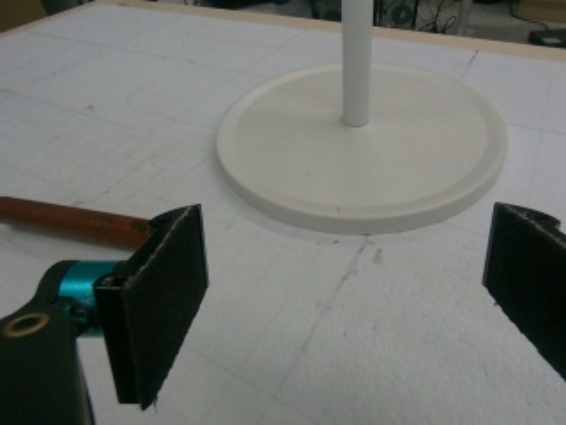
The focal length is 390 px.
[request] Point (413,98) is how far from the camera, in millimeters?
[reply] 297 mm.
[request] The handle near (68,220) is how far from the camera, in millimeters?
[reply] 226 mm.
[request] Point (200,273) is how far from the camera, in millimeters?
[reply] 98 mm.
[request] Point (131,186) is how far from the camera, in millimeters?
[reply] 270 mm.
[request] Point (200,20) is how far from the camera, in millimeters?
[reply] 529 mm.
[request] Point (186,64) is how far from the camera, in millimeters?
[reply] 420 mm.
